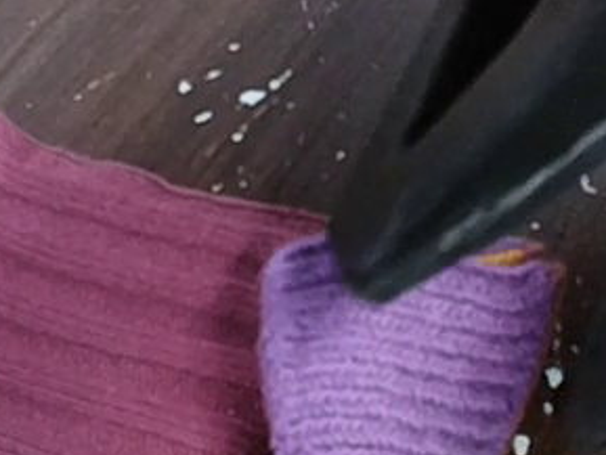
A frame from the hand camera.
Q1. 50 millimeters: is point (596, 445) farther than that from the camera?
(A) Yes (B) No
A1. A

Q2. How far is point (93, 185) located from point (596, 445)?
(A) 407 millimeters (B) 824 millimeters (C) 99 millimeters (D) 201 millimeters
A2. C

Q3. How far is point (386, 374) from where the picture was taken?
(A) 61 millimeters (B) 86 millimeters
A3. B

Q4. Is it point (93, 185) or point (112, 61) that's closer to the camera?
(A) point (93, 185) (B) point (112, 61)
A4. A

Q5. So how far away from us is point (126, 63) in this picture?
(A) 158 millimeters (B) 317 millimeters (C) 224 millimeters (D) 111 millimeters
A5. A

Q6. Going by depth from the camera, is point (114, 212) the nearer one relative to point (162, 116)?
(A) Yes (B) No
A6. A

